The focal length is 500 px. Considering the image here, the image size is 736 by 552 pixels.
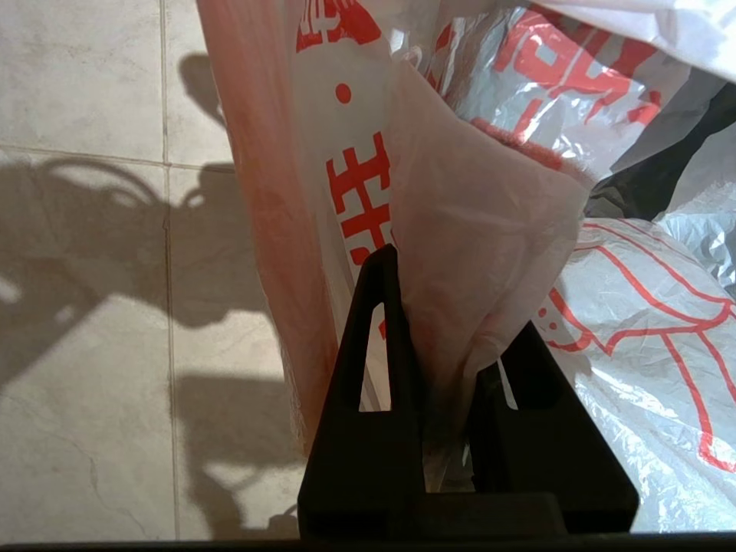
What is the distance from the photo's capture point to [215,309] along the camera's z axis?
0.39 meters

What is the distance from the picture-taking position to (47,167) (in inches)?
13.77

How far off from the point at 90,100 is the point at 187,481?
315 mm

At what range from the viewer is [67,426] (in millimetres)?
411

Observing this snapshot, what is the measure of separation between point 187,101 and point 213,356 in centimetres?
19.3

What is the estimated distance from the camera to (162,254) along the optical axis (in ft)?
1.23

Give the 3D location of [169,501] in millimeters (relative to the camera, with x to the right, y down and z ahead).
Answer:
(-176, 200, 441)

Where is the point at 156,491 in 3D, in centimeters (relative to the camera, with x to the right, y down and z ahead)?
(-18.6, 18.9, 43.6)

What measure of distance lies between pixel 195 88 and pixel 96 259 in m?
0.14

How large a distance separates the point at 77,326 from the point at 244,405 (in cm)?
14.2

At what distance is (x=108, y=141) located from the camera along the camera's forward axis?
0.35 meters

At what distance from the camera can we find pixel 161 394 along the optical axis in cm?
40.9

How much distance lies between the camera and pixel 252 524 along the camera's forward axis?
0.46 metres

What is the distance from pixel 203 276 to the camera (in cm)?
38.2

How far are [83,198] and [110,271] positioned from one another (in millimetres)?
55

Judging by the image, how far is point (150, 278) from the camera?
0.38 meters

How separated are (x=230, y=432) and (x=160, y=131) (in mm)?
246

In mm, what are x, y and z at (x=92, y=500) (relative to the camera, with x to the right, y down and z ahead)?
(-240, 195, 434)
